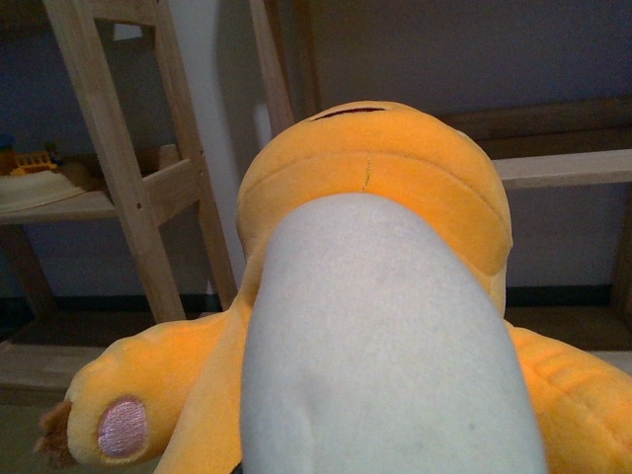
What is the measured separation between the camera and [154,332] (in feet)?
0.413

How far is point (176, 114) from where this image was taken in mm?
738

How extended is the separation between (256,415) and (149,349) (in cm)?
5.8

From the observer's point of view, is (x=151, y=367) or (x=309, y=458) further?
(x=151, y=367)

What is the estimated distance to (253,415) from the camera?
0.076 metres

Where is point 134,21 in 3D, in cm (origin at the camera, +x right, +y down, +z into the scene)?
(-28.7, -34.9, 61.5)

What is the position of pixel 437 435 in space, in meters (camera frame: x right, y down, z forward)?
(0.019, 0.030, 0.060)

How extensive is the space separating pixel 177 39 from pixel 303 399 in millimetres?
796

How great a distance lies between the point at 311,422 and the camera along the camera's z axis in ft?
0.220

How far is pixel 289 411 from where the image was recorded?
0.230 ft

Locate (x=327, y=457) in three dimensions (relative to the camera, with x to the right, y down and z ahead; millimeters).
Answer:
(2, 35, 63)

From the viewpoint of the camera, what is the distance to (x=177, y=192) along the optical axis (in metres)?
0.720

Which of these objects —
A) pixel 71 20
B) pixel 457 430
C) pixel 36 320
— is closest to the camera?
pixel 457 430

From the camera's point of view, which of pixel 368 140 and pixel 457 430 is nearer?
pixel 457 430

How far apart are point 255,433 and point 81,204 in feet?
2.410

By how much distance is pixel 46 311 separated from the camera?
1091mm

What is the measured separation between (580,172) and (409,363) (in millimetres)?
570

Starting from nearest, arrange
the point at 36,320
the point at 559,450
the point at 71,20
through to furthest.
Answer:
the point at 559,450, the point at 71,20, the point at 36,320

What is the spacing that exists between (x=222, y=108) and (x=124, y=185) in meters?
0.262

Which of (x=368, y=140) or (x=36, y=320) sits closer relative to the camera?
(x=368, y=140)

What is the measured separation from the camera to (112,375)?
0.111 m

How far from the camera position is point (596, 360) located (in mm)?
105
